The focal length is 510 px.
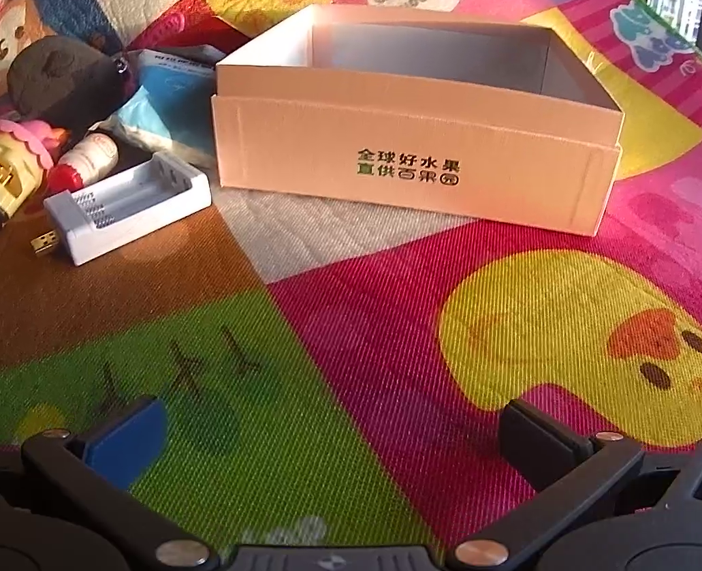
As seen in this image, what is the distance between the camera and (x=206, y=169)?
0.903 ft

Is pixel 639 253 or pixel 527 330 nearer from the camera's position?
pixel 527 330

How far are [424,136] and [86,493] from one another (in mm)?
208

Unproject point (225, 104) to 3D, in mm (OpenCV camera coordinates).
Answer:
(-61, -89, 234)

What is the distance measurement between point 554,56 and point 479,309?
0.250m

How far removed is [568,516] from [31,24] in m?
0.662

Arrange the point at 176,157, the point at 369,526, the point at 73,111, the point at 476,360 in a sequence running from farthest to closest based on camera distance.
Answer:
the point at 73,111 > the point at 176,157 > the point at 476,360 > the point at 369,526

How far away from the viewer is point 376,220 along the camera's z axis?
9.77 inches

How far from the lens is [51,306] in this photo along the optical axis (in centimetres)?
19.2

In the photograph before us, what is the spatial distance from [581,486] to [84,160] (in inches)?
10.85

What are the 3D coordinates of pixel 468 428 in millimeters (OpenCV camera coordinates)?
(38, 46, 155)

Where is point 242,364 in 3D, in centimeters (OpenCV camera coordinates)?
(-3.8, 2.8, 17.3)

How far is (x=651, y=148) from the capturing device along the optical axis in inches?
13.27

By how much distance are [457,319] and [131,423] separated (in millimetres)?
128

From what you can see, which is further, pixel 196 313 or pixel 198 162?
pixel 198 162

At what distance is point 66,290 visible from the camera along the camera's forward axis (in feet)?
0.655

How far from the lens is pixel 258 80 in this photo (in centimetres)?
22.5

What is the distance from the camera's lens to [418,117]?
22.6 centimetres

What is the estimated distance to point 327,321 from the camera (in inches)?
7.50

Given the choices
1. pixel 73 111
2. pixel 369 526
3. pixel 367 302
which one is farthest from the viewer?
pixel 73 111

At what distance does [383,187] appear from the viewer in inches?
9.90

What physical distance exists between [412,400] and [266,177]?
0.147 m
